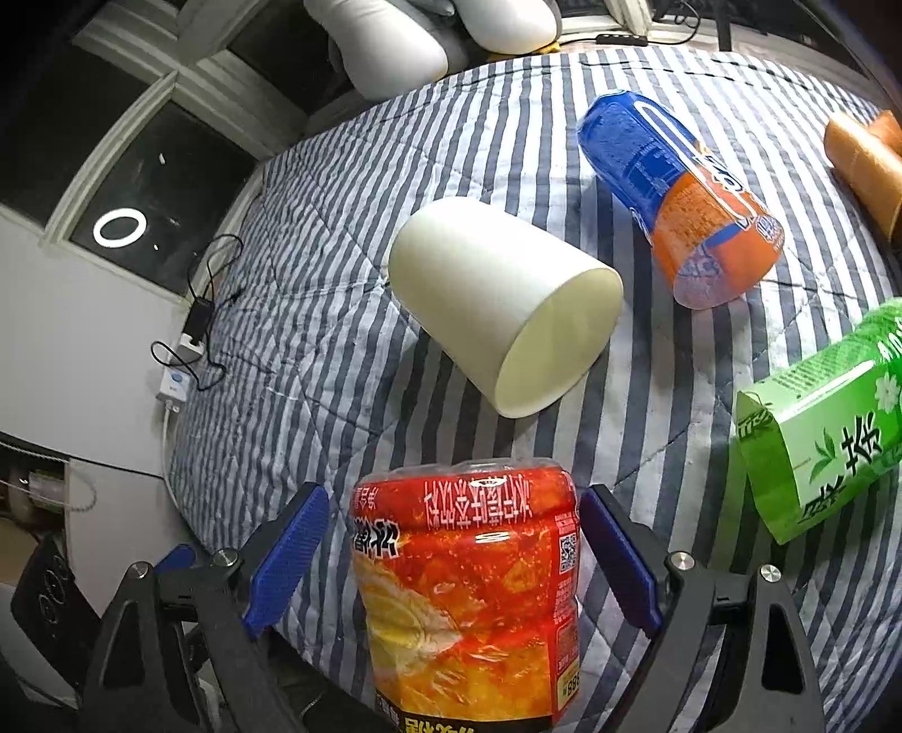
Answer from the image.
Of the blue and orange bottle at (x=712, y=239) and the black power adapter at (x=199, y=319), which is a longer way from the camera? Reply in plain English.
Looks like the black power adapter.
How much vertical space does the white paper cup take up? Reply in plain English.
Its top is 3 inches up.
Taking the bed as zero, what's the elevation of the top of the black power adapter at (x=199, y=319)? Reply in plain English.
It reaches 1 inch.
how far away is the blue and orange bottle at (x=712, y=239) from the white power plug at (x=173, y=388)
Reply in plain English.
I get 25 inches.
